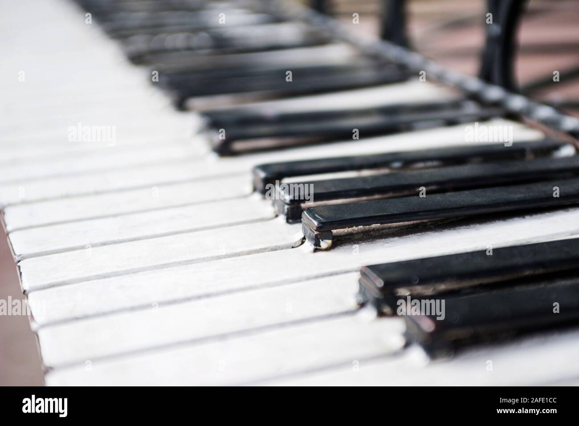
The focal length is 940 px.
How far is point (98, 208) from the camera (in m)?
0.18
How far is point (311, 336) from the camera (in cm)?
13.9
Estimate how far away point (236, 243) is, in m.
0.17
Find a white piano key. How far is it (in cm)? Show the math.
Location: (242, 355)
Endpoints: (48, 381), (401, 329)
Span in pixels = √((401 − 48)² + (381 − 329)²) = 357 px
Physical span ≈ 5.1 cm
Depth = focal length × physical span ÷ span in pixels = 940 × 5.1 ÷ 357 = 13.4 cm
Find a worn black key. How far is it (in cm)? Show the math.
Location: (401, 161)
Endpoints: (253, 175), (563, 144)
Span in pixels = √((563 − 253)² + (175 − 144)²) = 312 px
Physical span ≈ 6.5 cm
Depth = focal length × physical span ÷ span in pixels = 940 × 6.5 ÷ 312 = 19.6 cm
